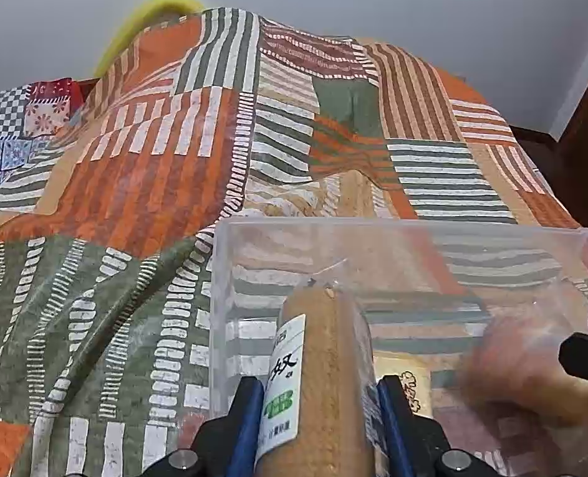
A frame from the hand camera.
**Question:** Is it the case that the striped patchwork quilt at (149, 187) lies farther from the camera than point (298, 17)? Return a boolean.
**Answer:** False

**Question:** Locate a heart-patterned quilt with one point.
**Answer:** Not found.

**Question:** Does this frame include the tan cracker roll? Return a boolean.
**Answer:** True

